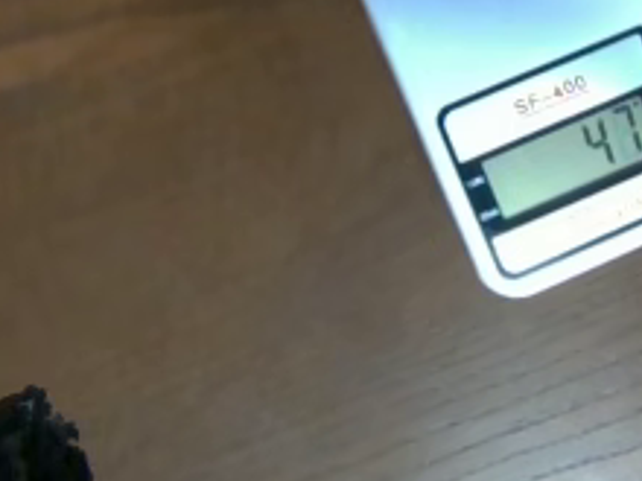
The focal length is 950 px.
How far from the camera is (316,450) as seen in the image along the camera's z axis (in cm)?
30.4

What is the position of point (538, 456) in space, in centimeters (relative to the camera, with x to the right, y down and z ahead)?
(6.8, 6.7, 29.7)

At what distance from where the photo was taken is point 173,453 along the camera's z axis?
0.309 metres

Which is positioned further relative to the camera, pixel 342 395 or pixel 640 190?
pixel 342 395

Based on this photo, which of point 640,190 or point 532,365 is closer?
point 640,190

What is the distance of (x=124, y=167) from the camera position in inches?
12.07

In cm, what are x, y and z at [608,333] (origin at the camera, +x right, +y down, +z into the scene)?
(9.0, 3.0, 29.2)

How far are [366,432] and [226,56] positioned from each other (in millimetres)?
123

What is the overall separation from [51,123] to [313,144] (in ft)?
0.258

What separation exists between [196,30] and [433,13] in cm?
7.6

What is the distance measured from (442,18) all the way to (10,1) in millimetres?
133

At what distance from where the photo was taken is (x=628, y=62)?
26.7cm

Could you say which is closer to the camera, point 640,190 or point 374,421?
point 640,190

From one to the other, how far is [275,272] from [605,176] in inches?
4.13

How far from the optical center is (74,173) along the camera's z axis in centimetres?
30.8

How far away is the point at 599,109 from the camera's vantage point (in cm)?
27.0

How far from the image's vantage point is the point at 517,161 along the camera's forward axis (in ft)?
0.900

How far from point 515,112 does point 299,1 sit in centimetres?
7.8

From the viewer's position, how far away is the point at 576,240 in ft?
0.907

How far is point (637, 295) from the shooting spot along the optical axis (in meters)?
0.291

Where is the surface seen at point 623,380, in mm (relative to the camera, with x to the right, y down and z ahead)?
(95, 45, 293)
